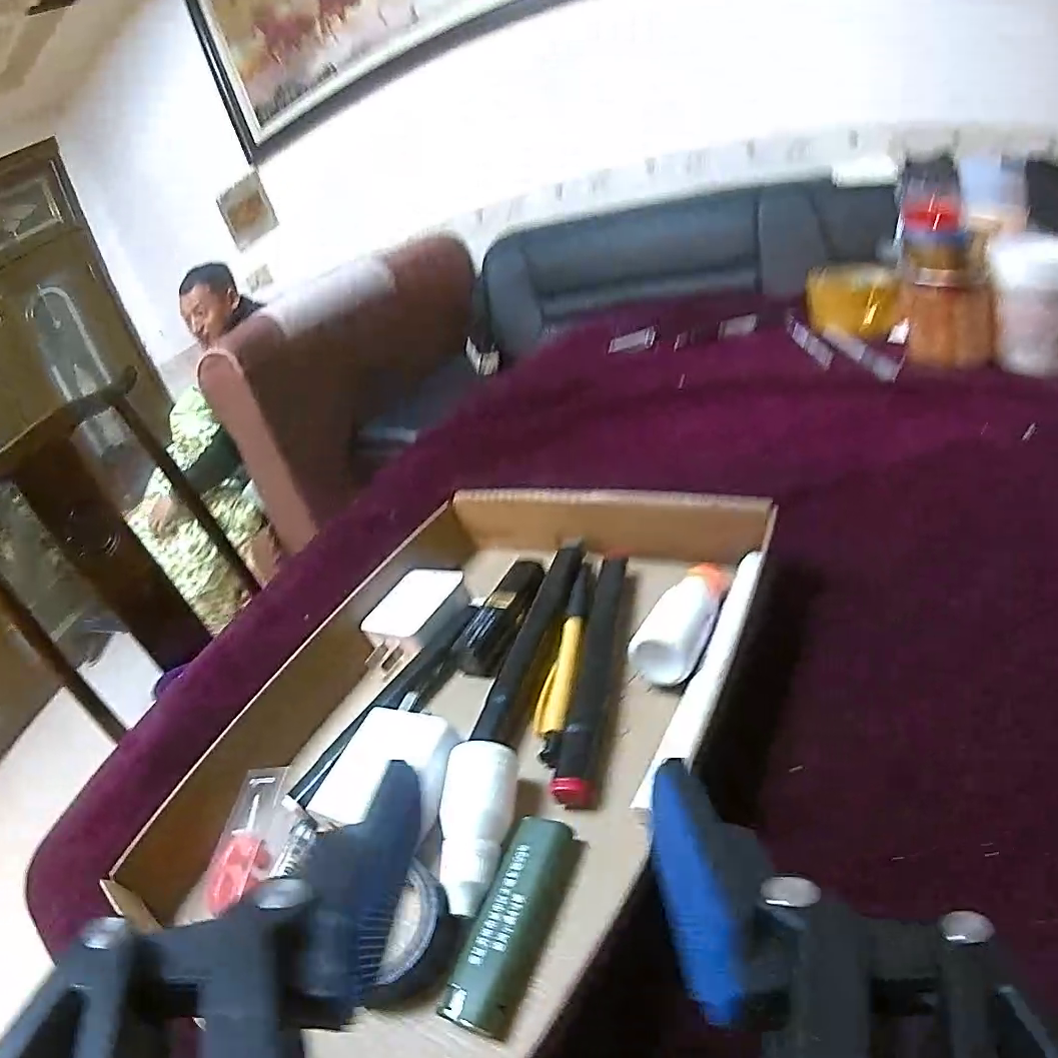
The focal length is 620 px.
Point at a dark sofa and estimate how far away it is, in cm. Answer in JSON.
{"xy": [667, 247], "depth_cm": 133.0}
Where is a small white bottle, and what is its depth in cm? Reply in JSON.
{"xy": [680, 621], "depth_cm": 24.6}
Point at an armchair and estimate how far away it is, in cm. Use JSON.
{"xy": [334, 356], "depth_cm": 137.5}
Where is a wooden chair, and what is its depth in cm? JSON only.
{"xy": [66, 520], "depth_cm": 71.4}
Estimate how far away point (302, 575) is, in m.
0.442
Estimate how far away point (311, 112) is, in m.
1.528
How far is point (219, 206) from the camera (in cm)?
194.1
